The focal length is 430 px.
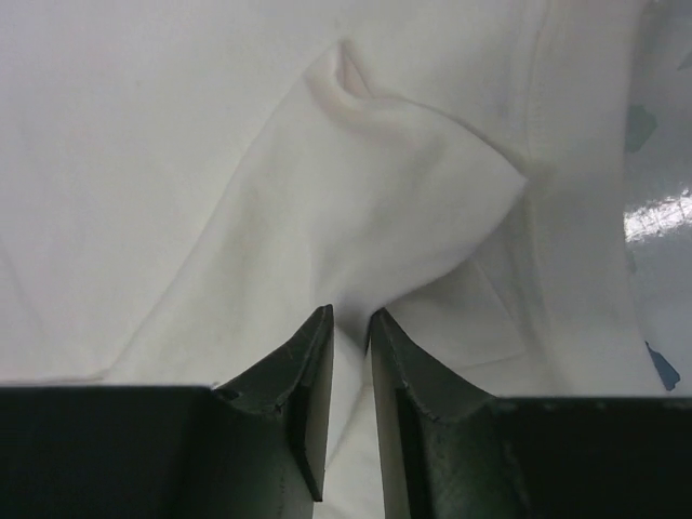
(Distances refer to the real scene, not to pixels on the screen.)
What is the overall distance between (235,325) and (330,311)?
0.081 metres

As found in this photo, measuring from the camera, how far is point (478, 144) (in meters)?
0.131

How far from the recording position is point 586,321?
0.142 meters

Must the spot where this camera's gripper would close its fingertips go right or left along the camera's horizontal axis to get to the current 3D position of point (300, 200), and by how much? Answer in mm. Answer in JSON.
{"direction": "left", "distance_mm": 19}

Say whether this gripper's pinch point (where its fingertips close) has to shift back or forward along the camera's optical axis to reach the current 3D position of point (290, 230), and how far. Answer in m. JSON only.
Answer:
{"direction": "forward", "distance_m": 0.020}

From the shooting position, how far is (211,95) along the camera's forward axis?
0.162 metres

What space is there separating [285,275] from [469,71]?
0.103 metres

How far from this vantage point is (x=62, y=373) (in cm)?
27.9

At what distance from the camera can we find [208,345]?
0.214m

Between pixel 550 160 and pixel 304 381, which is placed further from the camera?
pixel 550 160

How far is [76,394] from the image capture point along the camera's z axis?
0.111ft

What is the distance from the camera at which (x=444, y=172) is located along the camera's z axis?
137 millimetres

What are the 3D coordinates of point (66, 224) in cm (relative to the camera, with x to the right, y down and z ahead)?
(-15.1, -2.2, 22.1)

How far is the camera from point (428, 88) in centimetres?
13.4

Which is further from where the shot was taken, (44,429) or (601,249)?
(601,249)

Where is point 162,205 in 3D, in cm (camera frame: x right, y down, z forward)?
(-8.7, -2.7, 19.2)

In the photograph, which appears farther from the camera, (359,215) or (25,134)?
(25,134)

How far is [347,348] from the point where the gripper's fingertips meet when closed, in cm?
2.6

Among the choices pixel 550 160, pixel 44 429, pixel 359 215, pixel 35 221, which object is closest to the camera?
pixel 44 429

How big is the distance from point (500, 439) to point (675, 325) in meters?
0.137

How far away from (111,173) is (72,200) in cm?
3.5

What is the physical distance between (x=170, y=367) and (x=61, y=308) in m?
0.084

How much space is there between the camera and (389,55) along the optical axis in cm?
13.4

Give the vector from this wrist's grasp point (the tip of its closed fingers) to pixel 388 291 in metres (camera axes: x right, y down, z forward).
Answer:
(0.014, -0.009, 0.007)

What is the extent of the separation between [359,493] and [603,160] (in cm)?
18.8

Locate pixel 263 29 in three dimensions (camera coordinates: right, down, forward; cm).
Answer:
(-3.2, -8.2, 14.6)

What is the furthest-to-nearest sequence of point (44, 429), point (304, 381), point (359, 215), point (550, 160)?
point (359, 215) → point (550, 160) → point (304, 381) → point (44, 429)
